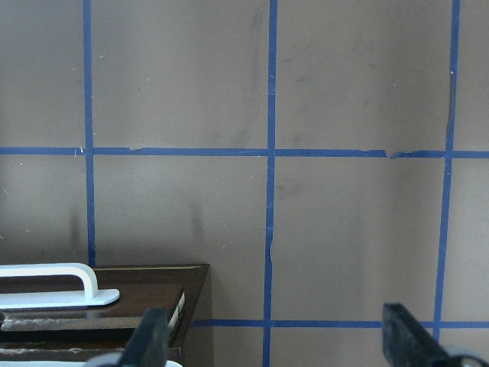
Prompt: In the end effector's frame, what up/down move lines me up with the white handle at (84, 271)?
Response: Down by 5.2 cm.

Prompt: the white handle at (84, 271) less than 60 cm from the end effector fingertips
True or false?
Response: True.

